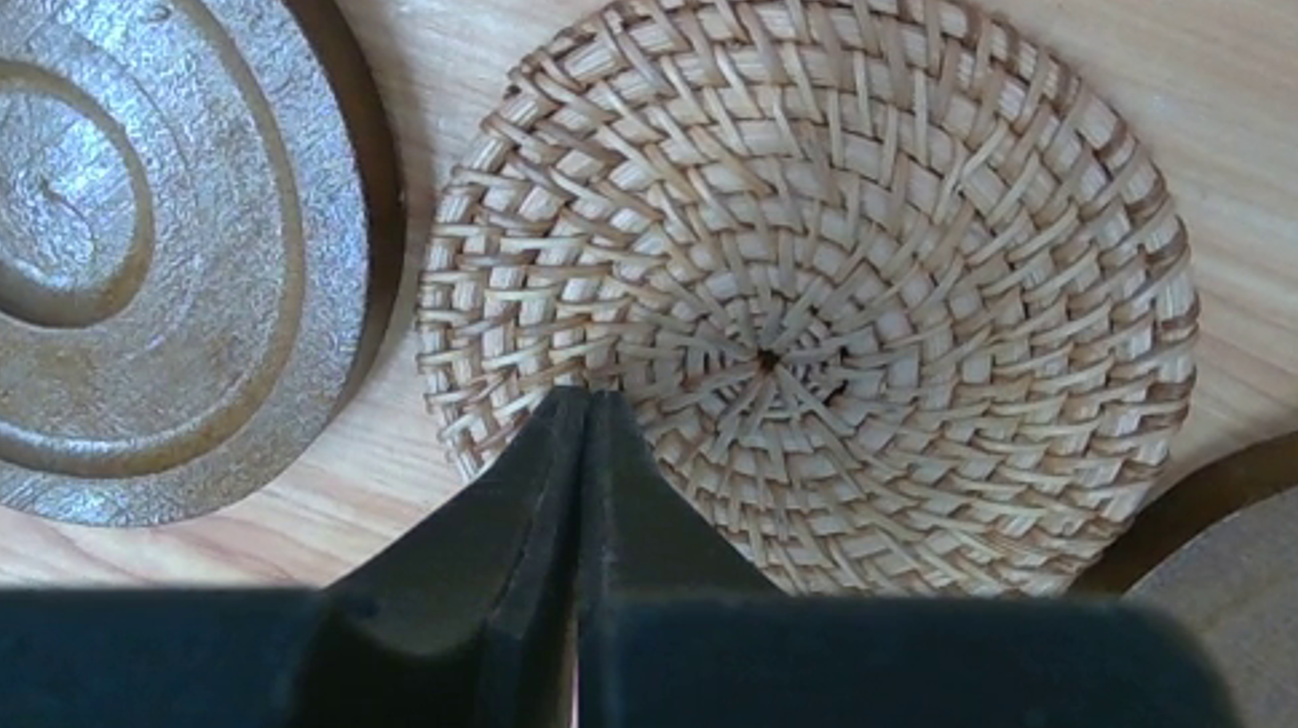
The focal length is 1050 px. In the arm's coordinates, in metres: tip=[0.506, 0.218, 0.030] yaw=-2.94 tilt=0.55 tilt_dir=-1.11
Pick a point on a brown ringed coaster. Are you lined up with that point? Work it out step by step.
Brown ringed coaster: pixel (95, 194)
Spot straight below the gripper: (588, 412)
Gap right in the picture ≈ -0.073 m
Gap up in the picture ≈ 0.029 m
Picture right, in the arm's axes = (cos(yaw), sin(yaw)) = (cos(-2.94), sin(-2.94)) = (-0.980, -0.200)
Picture up, in the arm's axes = (-sin(yaw), cos(yaw)) = (0.200, -0.980)
Move = gap right × picture right + gap up × picture up = -0.073 × (-0.980, -0.200) + 0.029 × (0.200, -0.980) = (0.077, -0.014) m
New position = tip + move = (0.506, 0.218) + (0.077, -0.014) = (0.583, 0.204) m
Distance to move = √(0.077² + (-0.014)²) = 0.078 m
Lined up (within 0.02 m)? 0.078 ≥ 0.02, so no
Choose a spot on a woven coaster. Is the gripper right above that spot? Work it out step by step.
Woven coaster: pixel (814, 212)
Spot straight below the gripper: (588, 412)
Gap right in the picture ≈ 0.031 m
Gap up in the picture ≈ 0.030 m
Picture right, in the arm's axes = (cos(yaw), sin(yaw)) = (cos(-2.94), sin(-2.94)) = (-0.980, -0.200)
Picture up, in the arm's axes = (-sin(yaw), cos(yaw)) = (0.200, -0.980)
Move = gap right × picture right + gap up × picture up = 0.031 × (-0.980, -0.200) + 0.030 × (0.200, -0.980) = (-0.024, -0.036) m
New position = tip + move = (0.506, 0.218) + (-0.024, -0.036) = (0.482, 0.182) m
Distance to move = √((-0.024)² + (-0.036)²) = 0.043 m
Lined up (within 0.02 m)? 0.043 ≥ 0.02, so no
